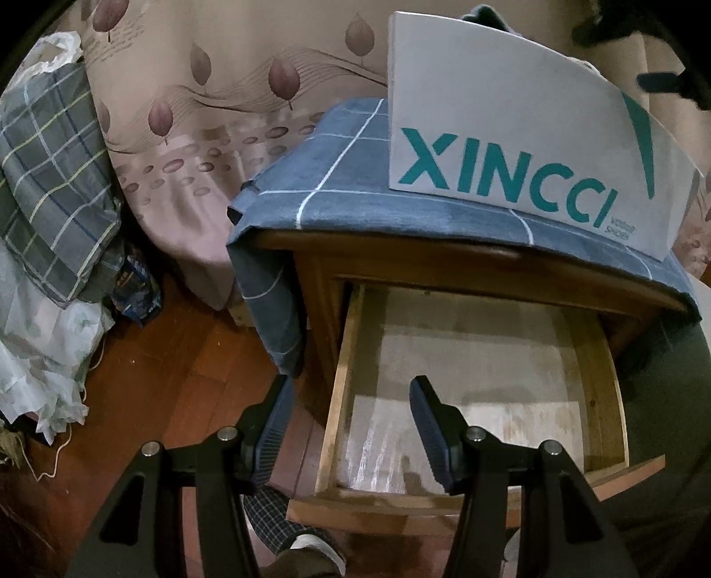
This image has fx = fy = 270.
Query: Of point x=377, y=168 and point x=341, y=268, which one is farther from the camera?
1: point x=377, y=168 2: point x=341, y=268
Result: 2
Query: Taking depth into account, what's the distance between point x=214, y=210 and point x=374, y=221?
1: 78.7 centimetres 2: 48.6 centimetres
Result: 2
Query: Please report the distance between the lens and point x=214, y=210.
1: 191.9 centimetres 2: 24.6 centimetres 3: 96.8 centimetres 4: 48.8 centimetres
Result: 4
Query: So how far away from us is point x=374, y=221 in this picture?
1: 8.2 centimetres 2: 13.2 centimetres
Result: 2
